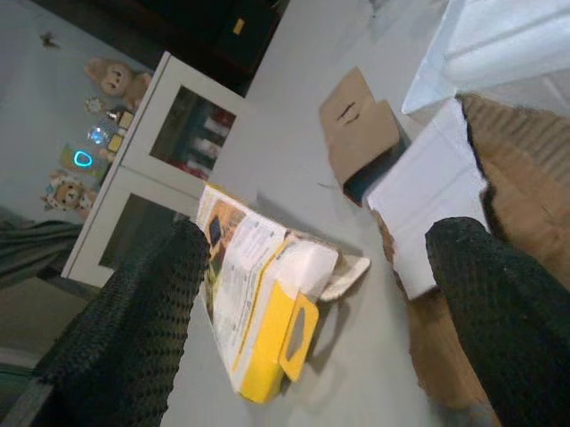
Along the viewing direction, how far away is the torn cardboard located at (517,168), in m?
0.139
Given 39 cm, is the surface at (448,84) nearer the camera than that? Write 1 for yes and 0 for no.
1
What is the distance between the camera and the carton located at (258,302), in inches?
8.5
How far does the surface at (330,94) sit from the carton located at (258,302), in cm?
21.3
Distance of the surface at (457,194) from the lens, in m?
0.145
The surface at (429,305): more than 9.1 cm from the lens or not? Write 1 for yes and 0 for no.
1
